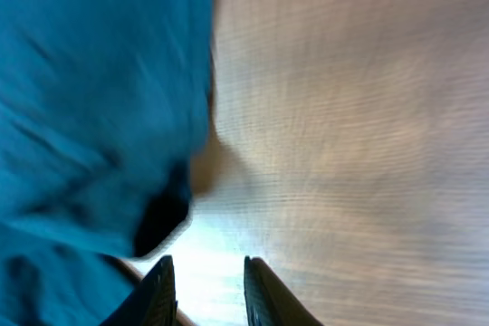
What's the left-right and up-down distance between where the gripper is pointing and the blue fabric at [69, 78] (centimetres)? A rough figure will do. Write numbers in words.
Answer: left by nine centimetres; up by four centimetres
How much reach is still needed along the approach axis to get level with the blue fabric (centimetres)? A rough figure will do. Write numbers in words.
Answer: ten centimetres
